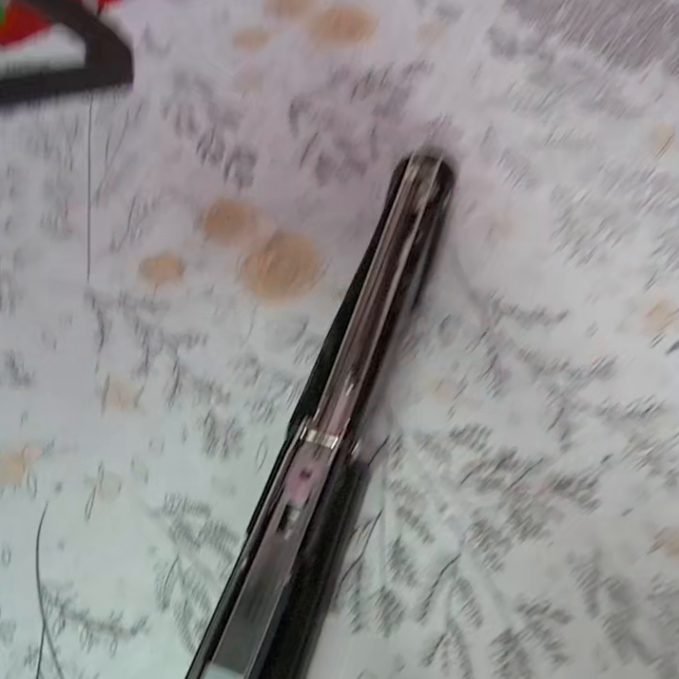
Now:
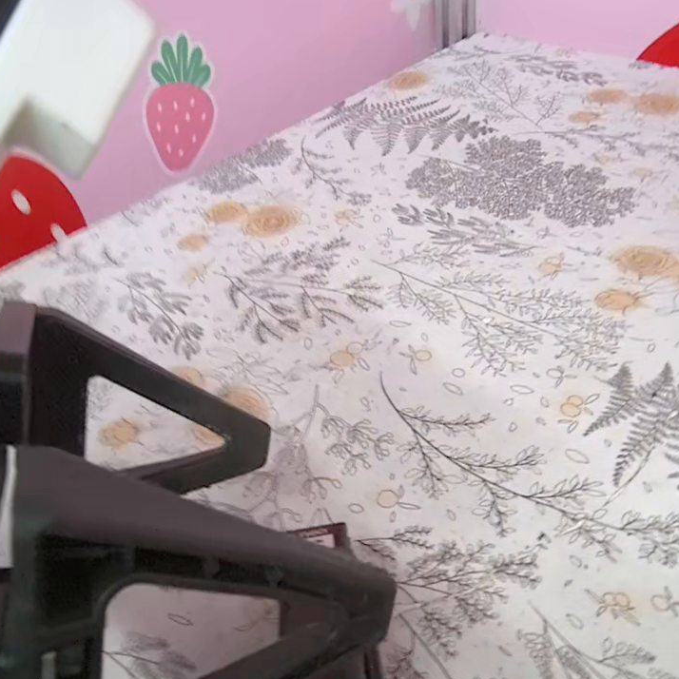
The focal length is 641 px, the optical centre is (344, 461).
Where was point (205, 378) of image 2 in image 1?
[258, 218]
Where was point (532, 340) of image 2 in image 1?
[626, 229]
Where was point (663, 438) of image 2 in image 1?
out of view
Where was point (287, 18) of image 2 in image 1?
out of view
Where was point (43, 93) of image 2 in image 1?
out of view
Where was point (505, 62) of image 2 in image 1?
out of view
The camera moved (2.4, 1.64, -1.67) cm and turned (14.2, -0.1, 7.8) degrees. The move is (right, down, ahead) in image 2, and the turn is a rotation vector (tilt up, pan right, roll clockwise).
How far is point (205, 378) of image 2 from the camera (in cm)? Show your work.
Same point in image 1: (258, 218)
Lens distortion: small, but non-square pixels can throw off triangulation
Depth ≈ 34.2 cm
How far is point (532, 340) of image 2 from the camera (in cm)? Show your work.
Same point in image 1: (626, 229)
Lens distortion: small, but non-square pixels can throw off triangulation
Depth ≈ 32.6 cm
